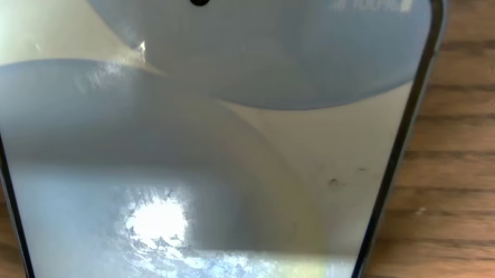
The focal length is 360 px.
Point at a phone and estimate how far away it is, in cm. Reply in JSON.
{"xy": [202, 95], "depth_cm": 6.2}
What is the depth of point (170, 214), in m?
0.073
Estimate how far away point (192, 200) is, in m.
0.072
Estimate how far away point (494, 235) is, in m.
0.083
